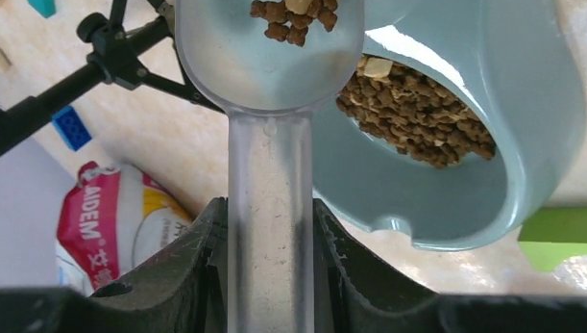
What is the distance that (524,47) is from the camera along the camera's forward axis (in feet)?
0.496

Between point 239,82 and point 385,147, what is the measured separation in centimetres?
17.1

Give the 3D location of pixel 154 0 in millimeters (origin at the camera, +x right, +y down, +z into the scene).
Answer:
(-93, -110, 267)

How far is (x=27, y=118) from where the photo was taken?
22.4 centimetres

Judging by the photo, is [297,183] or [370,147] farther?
[370,147]

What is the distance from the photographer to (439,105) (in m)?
0.207

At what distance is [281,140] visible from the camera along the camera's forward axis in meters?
0.117

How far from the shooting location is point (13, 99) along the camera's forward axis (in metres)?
0.740

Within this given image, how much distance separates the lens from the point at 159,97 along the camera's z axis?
407 millimetres

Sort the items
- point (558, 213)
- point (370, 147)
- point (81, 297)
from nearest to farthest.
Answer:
point (81, 297) → point (558, 213) → point (370, 147)

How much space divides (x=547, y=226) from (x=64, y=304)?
247 mm

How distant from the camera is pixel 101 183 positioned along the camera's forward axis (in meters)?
0.516

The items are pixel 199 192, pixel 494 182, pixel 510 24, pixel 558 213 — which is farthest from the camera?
pixel 199 192

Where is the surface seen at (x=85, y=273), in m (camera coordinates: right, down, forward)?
(-0.230, 0.118, 0.458)

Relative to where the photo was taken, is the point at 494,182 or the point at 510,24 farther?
the point at 494,182

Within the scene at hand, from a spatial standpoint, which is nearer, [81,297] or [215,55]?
[81,297]

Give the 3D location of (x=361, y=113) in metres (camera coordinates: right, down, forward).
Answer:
(0.041, -0.032, 0.249)

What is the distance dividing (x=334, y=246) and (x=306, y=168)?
2.9 cm

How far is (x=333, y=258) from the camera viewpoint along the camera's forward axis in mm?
90

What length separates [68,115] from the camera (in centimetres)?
57.1

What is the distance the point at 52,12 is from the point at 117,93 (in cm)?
10.3

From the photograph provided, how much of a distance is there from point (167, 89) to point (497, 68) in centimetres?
20.7
